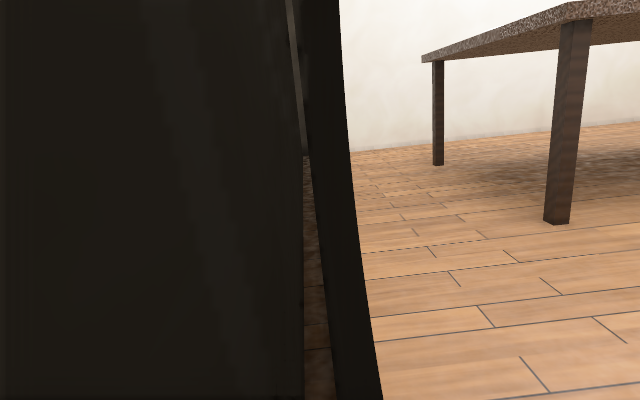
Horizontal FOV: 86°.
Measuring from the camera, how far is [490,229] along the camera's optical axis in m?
1.292

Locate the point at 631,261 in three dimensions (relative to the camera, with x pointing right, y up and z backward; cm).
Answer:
(89.8, -17.7, -98.5)

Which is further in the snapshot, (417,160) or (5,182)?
(417,160)

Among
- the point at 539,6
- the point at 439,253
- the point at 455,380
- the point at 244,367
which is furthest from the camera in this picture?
the point at 539,6

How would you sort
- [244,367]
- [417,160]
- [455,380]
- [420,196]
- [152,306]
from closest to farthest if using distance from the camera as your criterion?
[152,306]
[244,367]
[455,380]
[420,196]
[417,160]

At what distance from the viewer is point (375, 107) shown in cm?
323.8

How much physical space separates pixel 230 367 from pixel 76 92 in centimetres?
16.4

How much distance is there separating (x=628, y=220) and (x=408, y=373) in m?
1.139

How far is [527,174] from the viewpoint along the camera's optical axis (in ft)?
6.431

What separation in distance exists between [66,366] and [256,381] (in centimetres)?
20.9

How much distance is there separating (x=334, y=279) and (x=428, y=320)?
0.848 meters

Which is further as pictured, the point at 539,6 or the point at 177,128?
the point at 539,6

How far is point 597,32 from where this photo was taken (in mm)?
1501

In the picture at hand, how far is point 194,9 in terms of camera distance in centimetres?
20.2

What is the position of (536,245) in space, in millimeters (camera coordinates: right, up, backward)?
(718, -151, -1135)

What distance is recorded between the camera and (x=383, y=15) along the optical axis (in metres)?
3.017

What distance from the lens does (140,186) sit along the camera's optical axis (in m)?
0.116

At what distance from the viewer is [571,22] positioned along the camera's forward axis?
108.2cm

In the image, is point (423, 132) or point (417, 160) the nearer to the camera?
point (417, 160)

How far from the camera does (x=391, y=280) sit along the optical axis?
3.335ft

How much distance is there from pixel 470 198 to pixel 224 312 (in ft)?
5.448

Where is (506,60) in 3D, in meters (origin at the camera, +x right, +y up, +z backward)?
(1.732, 1.296, -3.176)

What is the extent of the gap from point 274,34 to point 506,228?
105.8 cm
